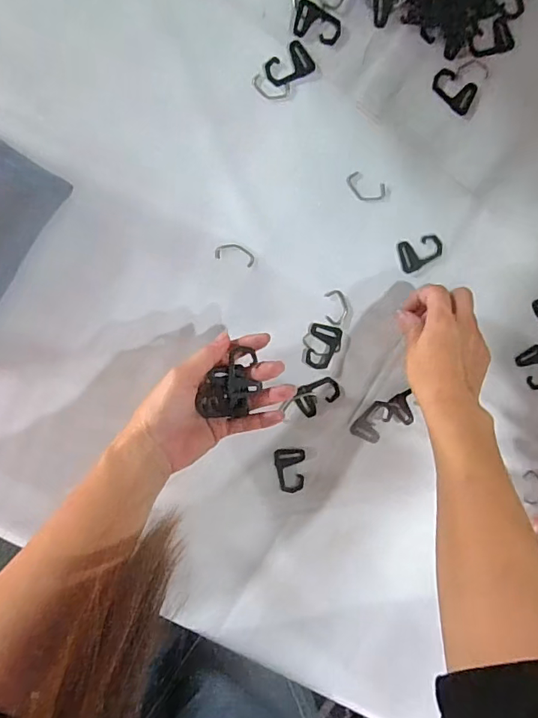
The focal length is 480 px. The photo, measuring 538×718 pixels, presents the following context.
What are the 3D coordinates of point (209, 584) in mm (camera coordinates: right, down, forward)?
(-58, 218, 460)

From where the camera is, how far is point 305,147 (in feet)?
1.43

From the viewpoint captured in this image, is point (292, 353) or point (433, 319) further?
point (292, 353)

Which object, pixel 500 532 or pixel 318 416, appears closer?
pixel 500 532

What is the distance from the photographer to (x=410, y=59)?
1.436 ft

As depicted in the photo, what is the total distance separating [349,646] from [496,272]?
1.293 ft

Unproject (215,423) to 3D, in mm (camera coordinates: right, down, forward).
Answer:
(-46, 55, 409)

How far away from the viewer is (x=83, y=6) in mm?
402

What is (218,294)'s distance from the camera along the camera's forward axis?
0.44 m

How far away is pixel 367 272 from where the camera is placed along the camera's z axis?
1.482 ft

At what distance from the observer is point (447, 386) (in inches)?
14.90

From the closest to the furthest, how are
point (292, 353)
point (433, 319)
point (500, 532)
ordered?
point (500, 532) < point (433, 319) < point (292, 353)

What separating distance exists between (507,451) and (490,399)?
59mm

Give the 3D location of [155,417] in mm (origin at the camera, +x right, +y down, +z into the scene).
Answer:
(-87, 45, 366)

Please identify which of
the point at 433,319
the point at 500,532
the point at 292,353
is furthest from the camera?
the point at 292,353

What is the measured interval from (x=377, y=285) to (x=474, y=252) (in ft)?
0.34

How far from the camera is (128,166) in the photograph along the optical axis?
411 mm

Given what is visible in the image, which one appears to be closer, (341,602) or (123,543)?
(123,543)

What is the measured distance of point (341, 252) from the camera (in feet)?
1.47

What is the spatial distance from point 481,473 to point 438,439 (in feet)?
0.14

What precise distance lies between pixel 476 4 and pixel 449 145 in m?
0.13

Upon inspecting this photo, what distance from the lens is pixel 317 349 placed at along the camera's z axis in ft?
1.49

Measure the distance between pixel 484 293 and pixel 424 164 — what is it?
0.14m
